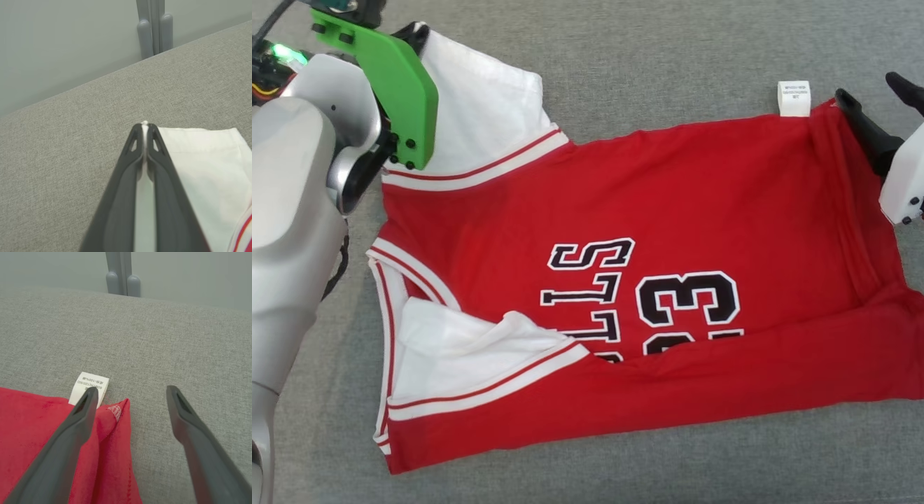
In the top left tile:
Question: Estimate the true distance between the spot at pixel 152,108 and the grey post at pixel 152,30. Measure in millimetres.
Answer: 412 millimetres.

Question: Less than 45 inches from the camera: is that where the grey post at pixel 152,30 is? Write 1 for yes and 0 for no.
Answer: 1

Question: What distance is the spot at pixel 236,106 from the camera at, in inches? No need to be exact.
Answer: 8 inches.

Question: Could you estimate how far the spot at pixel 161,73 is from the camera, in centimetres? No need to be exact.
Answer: 25 centimetres.

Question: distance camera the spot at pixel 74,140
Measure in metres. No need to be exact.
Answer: 0.22 metres.

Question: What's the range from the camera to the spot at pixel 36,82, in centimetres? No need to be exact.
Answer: 56 centimetres.

